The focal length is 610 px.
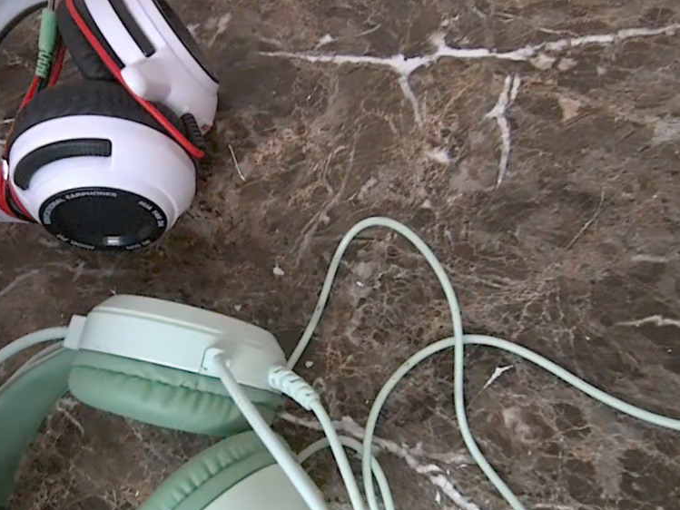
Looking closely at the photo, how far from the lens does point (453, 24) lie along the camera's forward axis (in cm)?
40.4

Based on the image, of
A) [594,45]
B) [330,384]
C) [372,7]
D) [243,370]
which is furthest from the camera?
[372,7]

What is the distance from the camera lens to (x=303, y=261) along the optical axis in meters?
0.36

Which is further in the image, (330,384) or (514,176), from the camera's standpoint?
(514,176)

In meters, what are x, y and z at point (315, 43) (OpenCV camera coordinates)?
(-0.017, -0.132, 0.418)

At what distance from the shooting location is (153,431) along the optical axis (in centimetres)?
34.1

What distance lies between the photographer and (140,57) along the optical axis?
32.4cm

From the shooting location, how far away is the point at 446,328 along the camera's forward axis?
1.100ft

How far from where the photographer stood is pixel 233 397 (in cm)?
24.1

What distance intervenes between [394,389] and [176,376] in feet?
0.41

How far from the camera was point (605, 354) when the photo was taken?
0.32m

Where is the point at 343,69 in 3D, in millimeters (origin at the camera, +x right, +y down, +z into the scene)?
(2, -112, 406)

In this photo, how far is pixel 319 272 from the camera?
35.9cm

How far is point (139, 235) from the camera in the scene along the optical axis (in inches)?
13.79

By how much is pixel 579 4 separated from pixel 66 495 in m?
0.41

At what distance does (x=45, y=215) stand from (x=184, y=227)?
0.09m

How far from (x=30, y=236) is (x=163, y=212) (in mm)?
129

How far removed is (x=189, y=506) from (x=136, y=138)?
0.578 feet

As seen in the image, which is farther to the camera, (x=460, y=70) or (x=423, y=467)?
(x=460, y=70)

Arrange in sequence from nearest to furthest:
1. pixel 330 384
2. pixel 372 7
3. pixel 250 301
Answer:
pixel 330 384 < pixel 250 301 < pixel 372 7

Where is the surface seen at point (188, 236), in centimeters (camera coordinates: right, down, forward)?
(-9.5, -1.0, 38.1)

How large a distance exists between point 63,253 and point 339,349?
193 mm

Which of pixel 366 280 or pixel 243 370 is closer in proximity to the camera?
pixel 243 370
